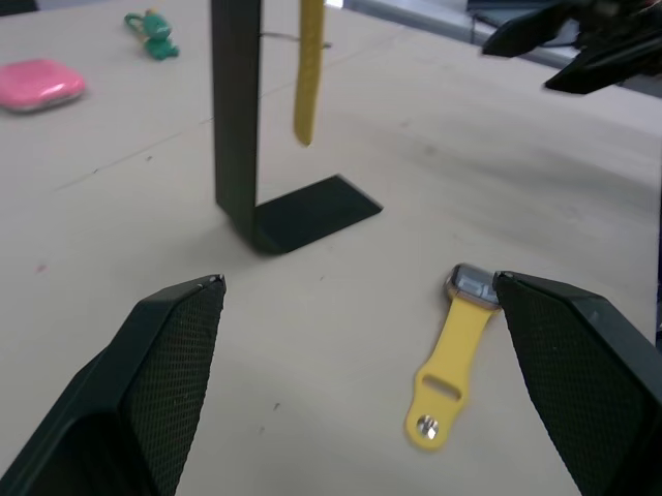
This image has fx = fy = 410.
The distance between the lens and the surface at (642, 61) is 0.272 m.
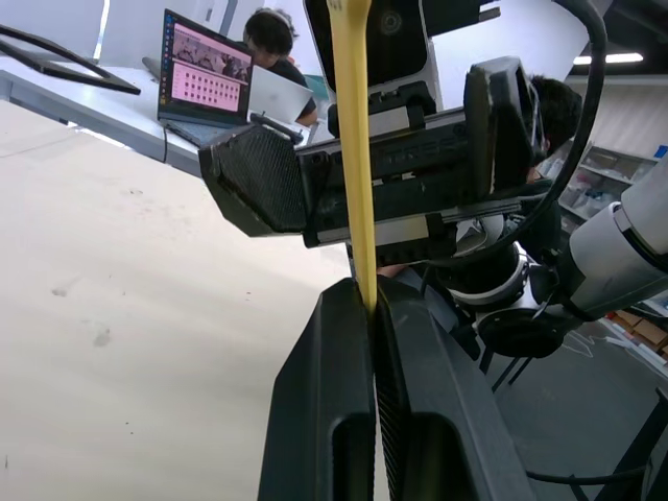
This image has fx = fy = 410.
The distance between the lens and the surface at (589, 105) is 0.152 m.
